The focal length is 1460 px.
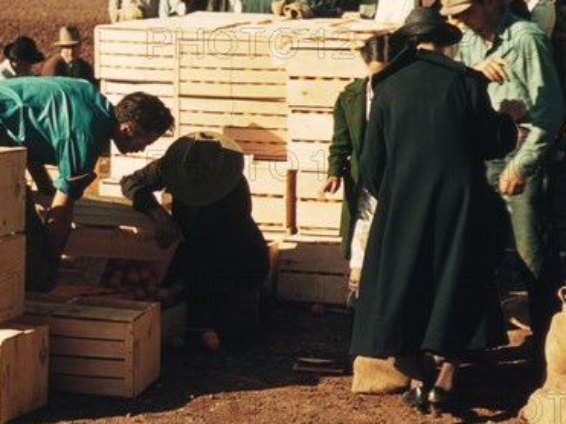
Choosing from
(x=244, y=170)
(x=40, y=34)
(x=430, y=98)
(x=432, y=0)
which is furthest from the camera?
(x=40, y=34)

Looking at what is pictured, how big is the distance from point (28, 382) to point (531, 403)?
97.2 inches

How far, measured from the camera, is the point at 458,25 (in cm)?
793

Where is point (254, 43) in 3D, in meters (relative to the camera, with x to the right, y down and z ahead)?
(-0.20, -1.17, 10.13)

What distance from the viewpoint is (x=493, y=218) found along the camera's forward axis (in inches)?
278

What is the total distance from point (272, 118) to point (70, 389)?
3179 mm

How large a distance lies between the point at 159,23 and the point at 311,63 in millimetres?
2020

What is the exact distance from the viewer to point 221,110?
10263mm

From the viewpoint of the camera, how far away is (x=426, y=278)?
692 cm

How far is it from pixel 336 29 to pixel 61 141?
2832 mm

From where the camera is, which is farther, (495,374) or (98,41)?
(98,41)

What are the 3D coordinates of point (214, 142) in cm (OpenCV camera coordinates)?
(-42, -42, 890)

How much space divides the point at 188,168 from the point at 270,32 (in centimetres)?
183

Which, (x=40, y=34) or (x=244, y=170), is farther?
(x=40, y=34)

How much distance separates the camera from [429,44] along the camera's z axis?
7050 mm

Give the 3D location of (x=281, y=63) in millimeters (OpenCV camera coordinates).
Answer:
(-10, -1023, 10049)

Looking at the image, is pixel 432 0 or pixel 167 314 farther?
pixel 432 0

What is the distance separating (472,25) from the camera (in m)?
7.41

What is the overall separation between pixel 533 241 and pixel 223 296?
1.96 metres

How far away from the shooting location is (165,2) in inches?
671

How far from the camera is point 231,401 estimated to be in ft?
24.7

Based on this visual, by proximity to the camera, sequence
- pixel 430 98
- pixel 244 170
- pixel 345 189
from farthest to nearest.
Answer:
1. pixel 244 170
2. pixel 345 189
3. pixel 430 98

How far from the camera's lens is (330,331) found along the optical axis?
8958 millimetres
